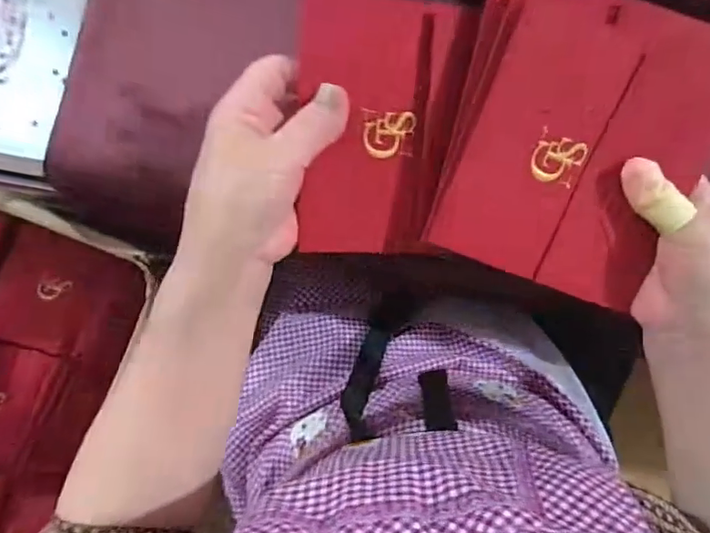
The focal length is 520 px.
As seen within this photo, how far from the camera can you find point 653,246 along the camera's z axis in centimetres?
29.3

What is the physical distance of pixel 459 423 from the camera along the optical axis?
1.375ft

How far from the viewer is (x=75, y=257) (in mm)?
674

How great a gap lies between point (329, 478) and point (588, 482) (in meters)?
0.141

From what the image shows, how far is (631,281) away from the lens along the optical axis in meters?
0.302

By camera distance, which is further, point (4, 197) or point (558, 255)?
point (4, 197)

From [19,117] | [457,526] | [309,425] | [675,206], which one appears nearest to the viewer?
[457,526]

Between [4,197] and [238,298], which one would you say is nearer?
[238,298]

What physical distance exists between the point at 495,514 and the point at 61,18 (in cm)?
47.0

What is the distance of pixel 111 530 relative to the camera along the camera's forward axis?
1.035 feet

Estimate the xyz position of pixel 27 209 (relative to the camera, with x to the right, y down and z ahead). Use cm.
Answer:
(-31.3, -5.4, 55.3)

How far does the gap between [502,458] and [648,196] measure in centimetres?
17.7

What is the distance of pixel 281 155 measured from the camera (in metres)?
0.285

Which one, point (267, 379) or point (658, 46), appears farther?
point (267, 379)

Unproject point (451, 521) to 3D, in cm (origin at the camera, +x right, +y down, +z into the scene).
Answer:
(4.7, 12.1, 23.8)

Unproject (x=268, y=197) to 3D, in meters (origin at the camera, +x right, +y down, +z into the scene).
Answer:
(-0.044, -0.036, 0.286)

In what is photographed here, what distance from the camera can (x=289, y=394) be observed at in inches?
20.86

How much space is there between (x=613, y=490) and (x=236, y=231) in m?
0.241

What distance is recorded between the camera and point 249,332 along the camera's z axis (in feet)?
1.074

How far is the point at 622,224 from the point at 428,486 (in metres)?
0.186

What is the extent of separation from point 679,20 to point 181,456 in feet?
1.200

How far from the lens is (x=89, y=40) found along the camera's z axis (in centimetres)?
43.6

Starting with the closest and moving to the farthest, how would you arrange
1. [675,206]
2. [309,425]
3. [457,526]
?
1. [457,526]
2. [675,206]
3. [309,425]
